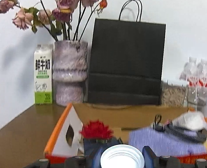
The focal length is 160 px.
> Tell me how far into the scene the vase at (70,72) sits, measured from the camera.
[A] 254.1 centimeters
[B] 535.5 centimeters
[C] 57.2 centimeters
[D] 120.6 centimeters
C
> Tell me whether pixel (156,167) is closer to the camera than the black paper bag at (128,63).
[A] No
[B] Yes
B
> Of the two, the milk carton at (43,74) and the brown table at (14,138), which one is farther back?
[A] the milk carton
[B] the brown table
A
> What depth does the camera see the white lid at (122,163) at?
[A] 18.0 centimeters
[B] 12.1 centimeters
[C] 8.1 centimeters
B
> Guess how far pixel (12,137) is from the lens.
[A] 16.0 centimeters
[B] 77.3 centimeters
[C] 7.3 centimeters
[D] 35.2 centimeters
D
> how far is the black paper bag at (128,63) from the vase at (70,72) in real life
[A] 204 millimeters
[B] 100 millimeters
A
